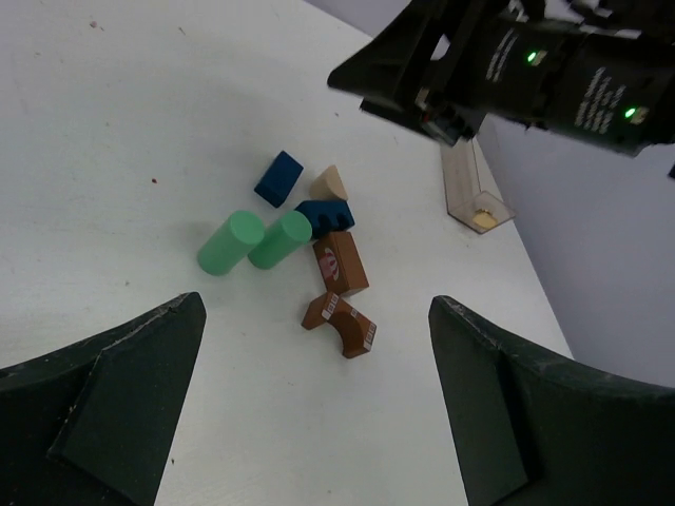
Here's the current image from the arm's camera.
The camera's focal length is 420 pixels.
Input: For grasp planning: is the width of the brown brick near x=341, y=261 less than 3 cm?
Output: Nope
Input: If the brown brick near x=341, y=261 had to go to where the brown arch near x=338, y=323 is, what would the move be in the camera's left/right, up/down and forward/back directions?
Output: Left by 0.3 cm / down by 5.6 cm / back by 0.8 cm
